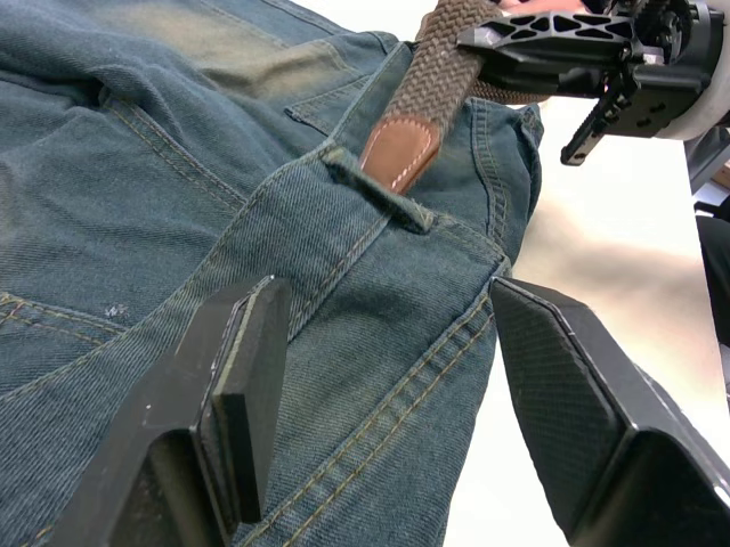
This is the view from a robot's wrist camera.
which is deeper the braided belt at (436, 87) or point (366, 315) the braided belt at (436, 87)
which is deeper point (486, 467) or point (160, 91) point (160, 91)
which is deeper point (569, 462) or point (700, 48) point (700, 48)
which is deeper point (510, 206) or point (358, 33) point (358, 33)
how far between point (569, 462) and the braided belt at (436, 87) 183 millimetres
